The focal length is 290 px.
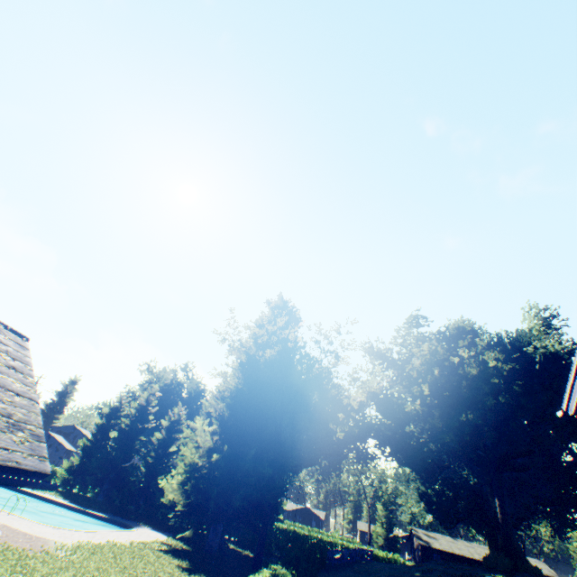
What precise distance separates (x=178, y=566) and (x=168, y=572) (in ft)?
7.07

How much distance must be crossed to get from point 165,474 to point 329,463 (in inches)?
1072

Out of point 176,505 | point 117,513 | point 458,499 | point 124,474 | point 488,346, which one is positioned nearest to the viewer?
point 117,513

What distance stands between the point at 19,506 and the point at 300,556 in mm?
28458

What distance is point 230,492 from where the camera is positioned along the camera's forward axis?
24.9 m

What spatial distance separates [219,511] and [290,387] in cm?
1076

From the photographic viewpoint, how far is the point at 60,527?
18.1 meters

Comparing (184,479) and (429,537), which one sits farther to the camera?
(429,537)

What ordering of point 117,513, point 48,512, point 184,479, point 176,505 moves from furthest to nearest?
point 176,505, point 117,513, point 48,512, point 184,479

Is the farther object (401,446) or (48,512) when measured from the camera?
(401,446)

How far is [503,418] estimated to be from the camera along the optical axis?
117 ft

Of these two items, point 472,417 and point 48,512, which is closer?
point 48,512

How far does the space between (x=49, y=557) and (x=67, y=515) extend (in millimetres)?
19344

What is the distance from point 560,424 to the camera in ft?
106

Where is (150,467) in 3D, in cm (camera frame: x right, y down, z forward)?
(-1652, 2136, 3444)

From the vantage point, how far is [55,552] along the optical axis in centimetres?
1371

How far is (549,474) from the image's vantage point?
143ft

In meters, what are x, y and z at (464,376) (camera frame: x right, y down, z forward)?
(22.99, 11.46, 37.62)

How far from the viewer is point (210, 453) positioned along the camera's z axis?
25016mm

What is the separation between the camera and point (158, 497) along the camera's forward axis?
33.4 meters

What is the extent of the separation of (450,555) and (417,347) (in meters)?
36.8

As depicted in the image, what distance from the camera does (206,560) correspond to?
2003cm

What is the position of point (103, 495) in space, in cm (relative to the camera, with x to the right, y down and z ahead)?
(-2248, 2510, 3500)
